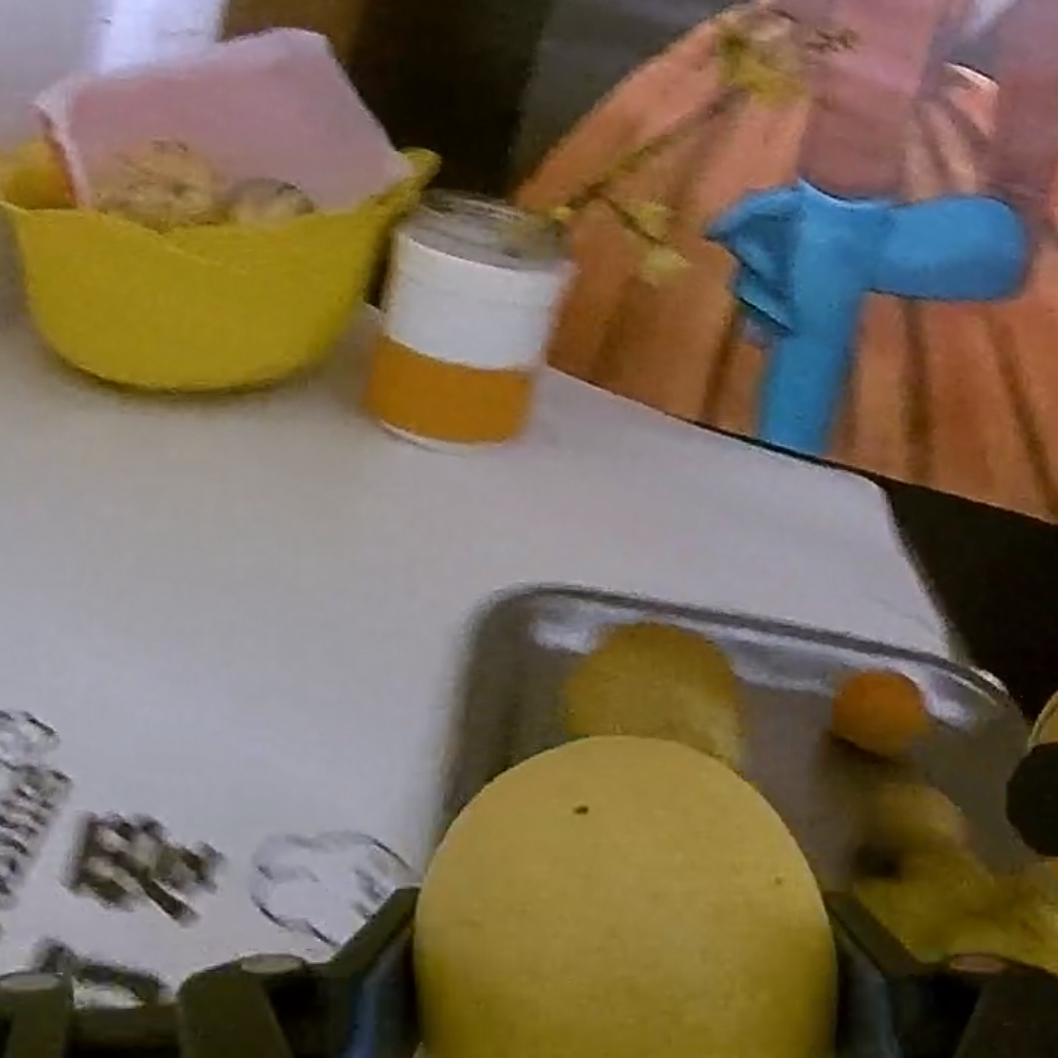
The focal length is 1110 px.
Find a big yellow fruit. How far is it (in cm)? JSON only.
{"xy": [626, 968], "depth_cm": 11.0}
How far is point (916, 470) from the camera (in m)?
0.903
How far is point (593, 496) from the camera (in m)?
0.501
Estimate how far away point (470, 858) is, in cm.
12.4
